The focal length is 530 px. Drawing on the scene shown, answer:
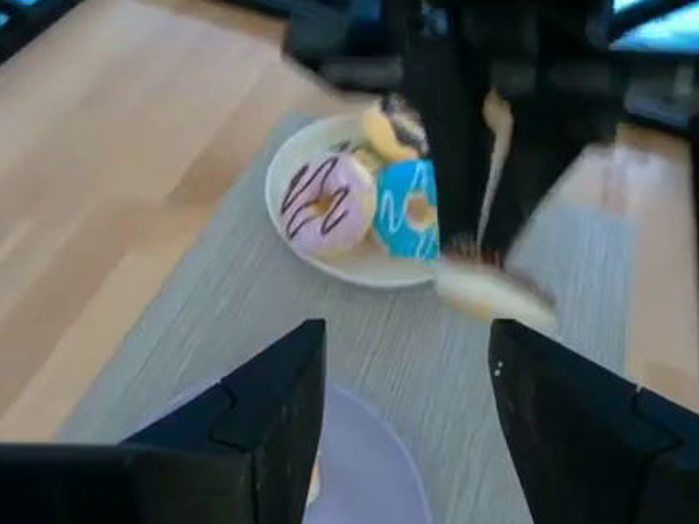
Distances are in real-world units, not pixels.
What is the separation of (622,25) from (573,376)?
12.7cm

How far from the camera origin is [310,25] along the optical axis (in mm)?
210

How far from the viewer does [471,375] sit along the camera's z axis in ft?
1.272

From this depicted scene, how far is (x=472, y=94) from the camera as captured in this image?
181 millimetres

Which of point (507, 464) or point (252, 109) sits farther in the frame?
point (252, 109)

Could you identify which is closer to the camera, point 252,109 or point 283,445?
point 283,445

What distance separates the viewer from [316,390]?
96 millimetres

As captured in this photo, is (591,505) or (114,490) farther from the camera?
(591,505)

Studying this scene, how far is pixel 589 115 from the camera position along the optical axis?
17.2cm

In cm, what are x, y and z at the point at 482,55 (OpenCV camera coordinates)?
(4.4, -6.9, 17.6)

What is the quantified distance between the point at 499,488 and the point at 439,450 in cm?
4.3

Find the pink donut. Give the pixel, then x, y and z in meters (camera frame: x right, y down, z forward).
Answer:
(324,204), at (-0.020, -0.046, 0.430)

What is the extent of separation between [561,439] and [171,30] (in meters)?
0.658

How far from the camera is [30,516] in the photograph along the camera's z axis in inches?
1.39

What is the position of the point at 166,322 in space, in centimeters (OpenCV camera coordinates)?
(-13.6, 4.5, 39.6)

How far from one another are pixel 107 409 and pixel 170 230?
156 millimetres

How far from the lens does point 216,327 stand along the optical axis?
0.396 m

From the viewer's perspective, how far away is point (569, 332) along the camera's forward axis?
1.356 feet
